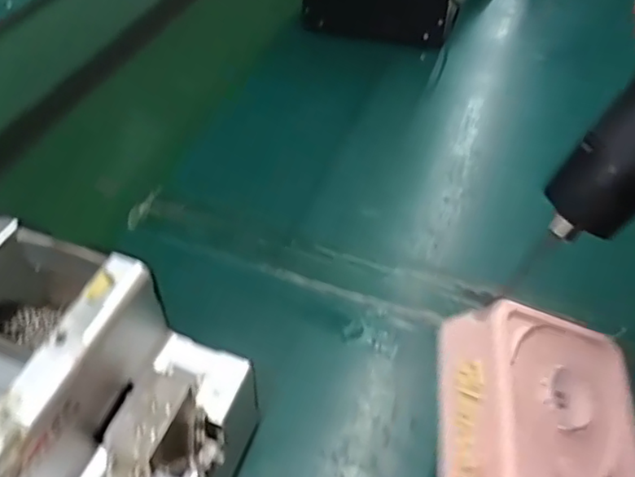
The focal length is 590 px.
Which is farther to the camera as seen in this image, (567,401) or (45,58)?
(45,58)

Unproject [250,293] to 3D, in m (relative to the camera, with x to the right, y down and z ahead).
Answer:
(-0.054, 0.044, 0.479)

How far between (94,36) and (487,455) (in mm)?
994

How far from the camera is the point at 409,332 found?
460 millimetres

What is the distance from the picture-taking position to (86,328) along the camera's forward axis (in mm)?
293

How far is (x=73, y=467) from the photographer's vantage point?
30.9cm

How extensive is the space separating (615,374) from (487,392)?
0.278 ft

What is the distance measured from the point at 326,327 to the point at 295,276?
0.052 metres

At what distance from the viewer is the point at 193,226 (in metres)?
0.527

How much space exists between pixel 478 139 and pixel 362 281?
8.55 inches

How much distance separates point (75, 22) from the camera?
0.987m

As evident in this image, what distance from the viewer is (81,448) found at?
31.5 cm

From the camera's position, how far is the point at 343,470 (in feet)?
1.287

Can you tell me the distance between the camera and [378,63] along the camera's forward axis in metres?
0.728

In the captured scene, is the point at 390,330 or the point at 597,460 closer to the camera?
the point at 597,460

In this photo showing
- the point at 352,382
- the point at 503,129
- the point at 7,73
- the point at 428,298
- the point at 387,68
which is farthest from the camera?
the point at 7,73

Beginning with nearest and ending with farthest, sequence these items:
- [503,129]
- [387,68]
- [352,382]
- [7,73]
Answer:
[352,382] < [503,129] < [387,68] < [7,73]

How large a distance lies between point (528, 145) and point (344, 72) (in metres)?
0.260

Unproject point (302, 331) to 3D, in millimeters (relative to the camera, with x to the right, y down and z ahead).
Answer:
(-11, 71, 460)

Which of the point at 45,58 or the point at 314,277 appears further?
the point at 45,58

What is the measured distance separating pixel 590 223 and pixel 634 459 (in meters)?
0.149

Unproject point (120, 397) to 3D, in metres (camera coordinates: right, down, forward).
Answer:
(-0.109, 0.087, 0.336)

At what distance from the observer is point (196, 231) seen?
521mm
